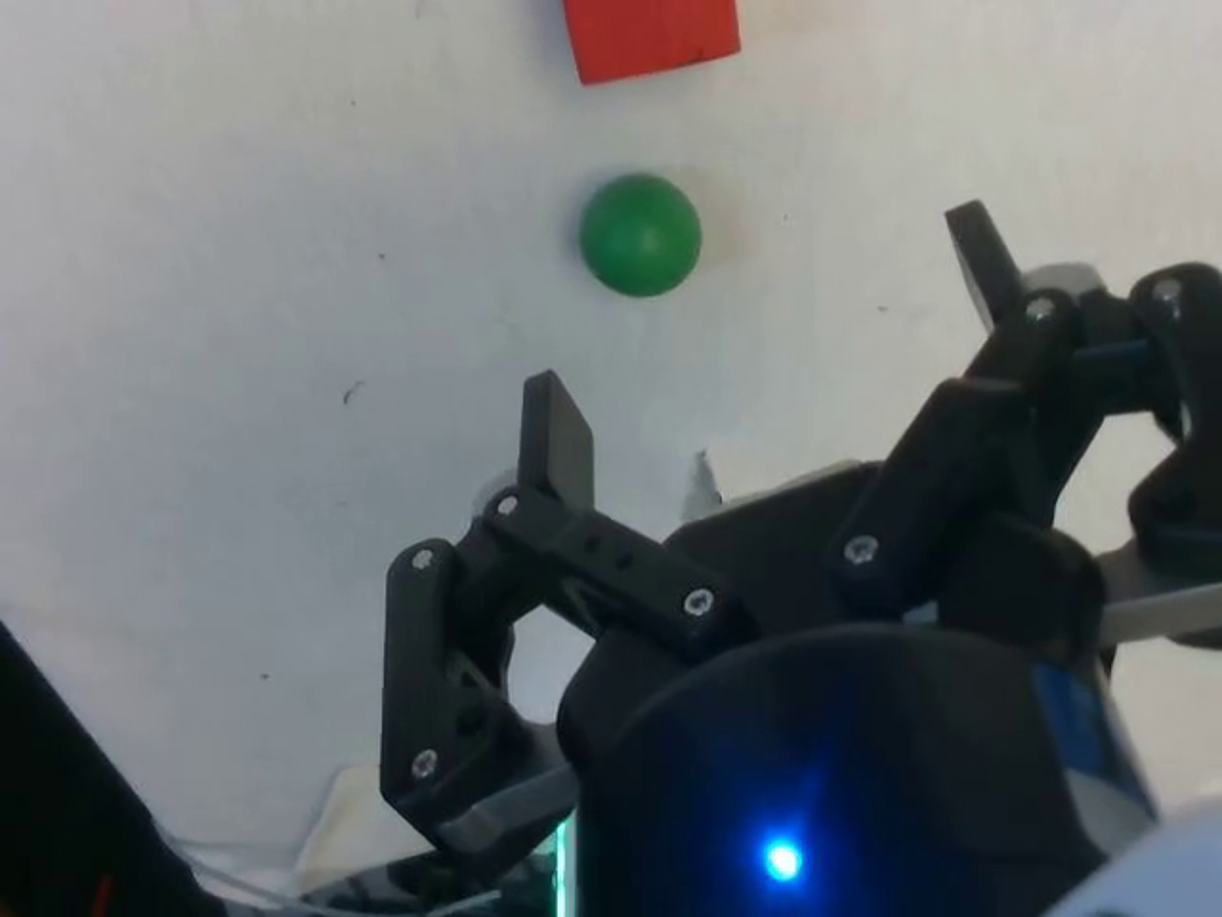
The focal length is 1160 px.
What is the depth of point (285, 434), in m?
0.516
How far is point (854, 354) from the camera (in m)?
0.481
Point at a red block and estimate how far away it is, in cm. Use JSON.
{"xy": [621, 37], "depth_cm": 34.5}
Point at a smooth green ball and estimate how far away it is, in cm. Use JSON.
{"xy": [638, 224], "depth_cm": 40.5}
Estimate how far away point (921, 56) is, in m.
0.397
